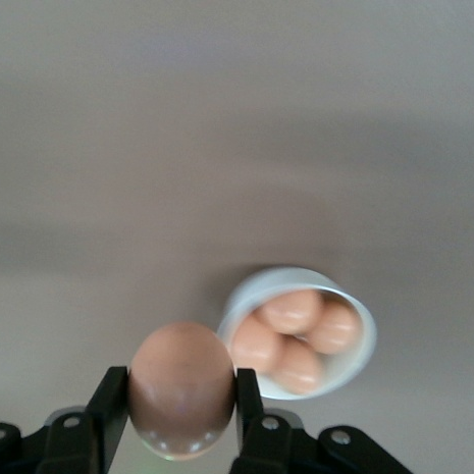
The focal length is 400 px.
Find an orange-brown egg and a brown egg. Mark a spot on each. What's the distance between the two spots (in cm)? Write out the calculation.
Orange-brown egg: pixel (334, 333), depth ≈ 30.8 cm
Brown egg: pixel (180, 382), depth ≈ 13.9 cm
Difference across the image ≈ 11.0 cm
Depth difference = 30.8 - 13.9 = 16.9 cm
Distance = √(difference across the image² + depth difference²) = √(11.0² + 16.9²) = 20.2 cm
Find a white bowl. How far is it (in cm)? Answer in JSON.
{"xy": [271, 282], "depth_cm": 30.6}
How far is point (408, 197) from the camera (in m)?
0.304
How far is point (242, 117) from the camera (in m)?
0.271
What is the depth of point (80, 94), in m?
0.260
